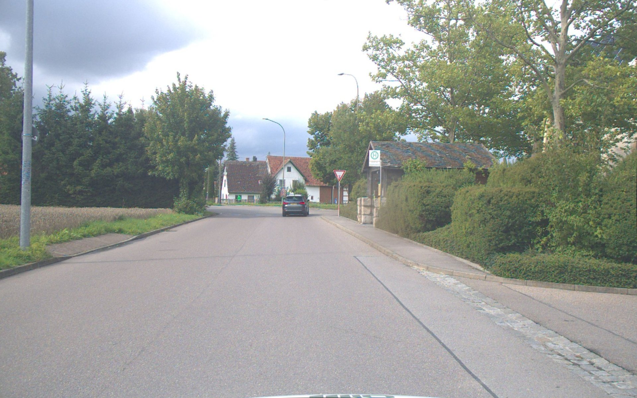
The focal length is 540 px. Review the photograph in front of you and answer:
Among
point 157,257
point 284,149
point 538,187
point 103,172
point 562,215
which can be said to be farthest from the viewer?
point 284,149

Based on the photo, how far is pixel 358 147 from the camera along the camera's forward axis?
35.6 m

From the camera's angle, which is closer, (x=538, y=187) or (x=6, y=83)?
(x=538, y=187)

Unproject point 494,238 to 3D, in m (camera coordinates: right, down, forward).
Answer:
(3.24, 0.77, 10.15)

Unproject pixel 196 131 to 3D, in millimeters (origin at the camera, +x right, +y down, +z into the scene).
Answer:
(-8834, -4283, 37354)

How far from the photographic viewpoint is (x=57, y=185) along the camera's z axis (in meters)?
39.4

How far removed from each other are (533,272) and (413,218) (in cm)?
683

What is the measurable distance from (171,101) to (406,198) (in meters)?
26.5

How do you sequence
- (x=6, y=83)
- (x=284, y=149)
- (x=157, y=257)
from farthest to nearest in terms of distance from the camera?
(x=6, y=83) → (x=284, y=149) → (x=157, y=257)

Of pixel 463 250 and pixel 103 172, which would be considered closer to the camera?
pixel 463 250

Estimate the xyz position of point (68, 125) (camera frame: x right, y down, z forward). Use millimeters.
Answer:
(-19089, -5044, 40081)

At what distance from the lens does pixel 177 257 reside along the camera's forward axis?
1362cm

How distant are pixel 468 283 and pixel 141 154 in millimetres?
36189

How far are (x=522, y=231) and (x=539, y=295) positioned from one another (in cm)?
184

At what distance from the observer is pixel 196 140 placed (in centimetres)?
3644

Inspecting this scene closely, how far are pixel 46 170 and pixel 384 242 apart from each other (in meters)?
32.2

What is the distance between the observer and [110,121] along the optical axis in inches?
1645

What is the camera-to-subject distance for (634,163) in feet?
31.0

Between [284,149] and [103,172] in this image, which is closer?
[103,172]

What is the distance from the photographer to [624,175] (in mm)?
9045

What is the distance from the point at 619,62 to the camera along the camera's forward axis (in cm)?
1635

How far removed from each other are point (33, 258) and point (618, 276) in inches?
452

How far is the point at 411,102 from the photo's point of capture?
32864mm
